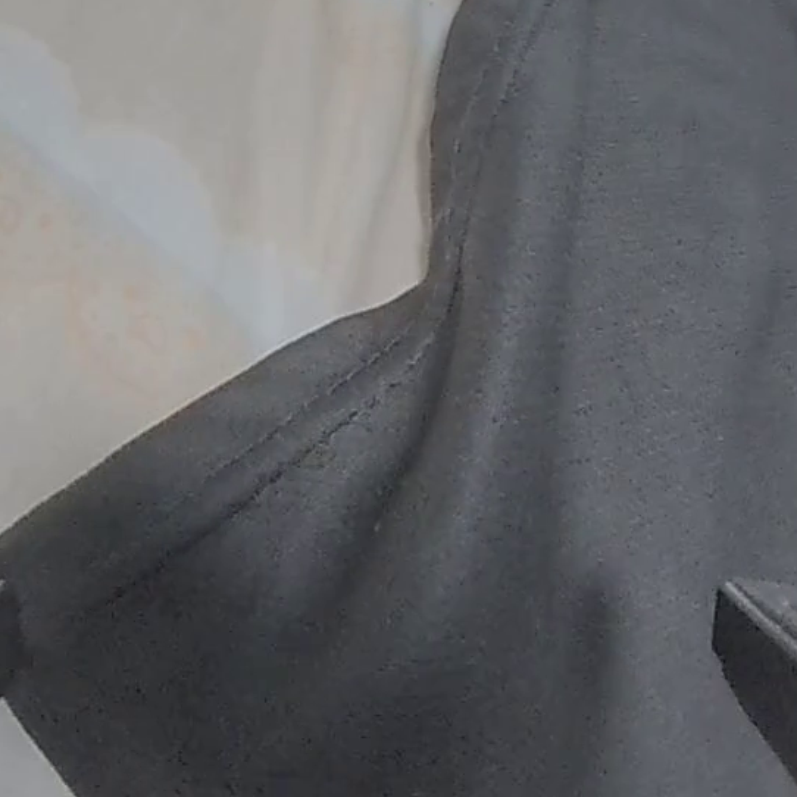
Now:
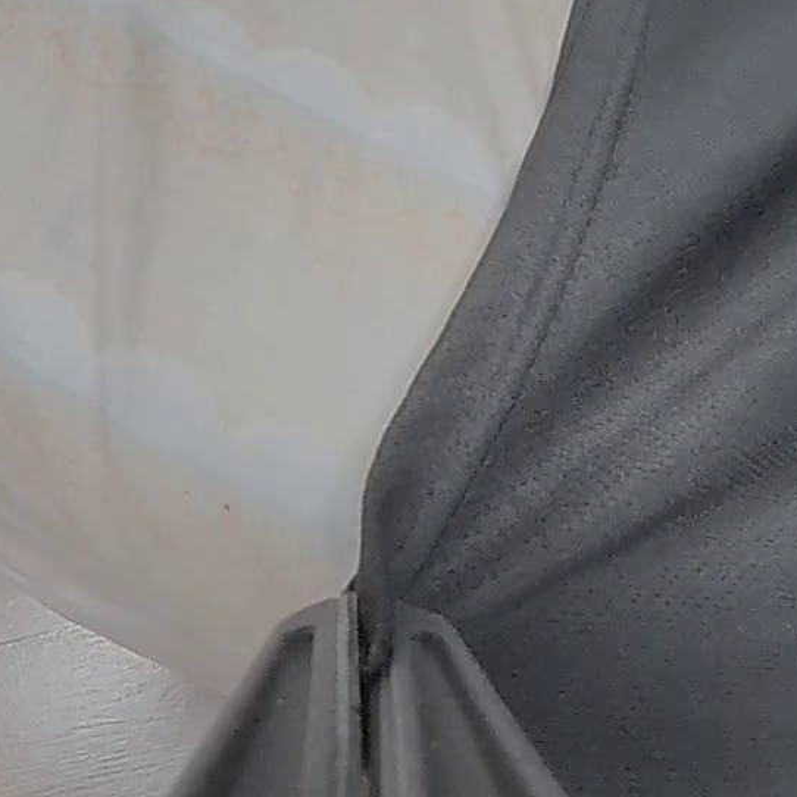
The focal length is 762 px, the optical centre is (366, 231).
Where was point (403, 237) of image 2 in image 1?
[51, 312]
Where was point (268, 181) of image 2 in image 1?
out of view
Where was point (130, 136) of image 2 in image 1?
out of view
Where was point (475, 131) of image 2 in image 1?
[209, 185]
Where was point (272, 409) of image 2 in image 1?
out of view
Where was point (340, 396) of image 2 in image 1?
out of view
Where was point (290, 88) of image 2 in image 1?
out of view
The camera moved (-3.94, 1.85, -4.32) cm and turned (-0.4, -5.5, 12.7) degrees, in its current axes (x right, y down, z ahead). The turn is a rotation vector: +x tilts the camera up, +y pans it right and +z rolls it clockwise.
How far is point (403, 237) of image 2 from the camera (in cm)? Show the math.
Same point in image 1: (51, 312)
Lens distortion: too large to triangulate
Depth ≈ 15.3 cm
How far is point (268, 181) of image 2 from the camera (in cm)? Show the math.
Same point in image 1: out of view, so can't triangulate
Depth ≈ 15.2 cm
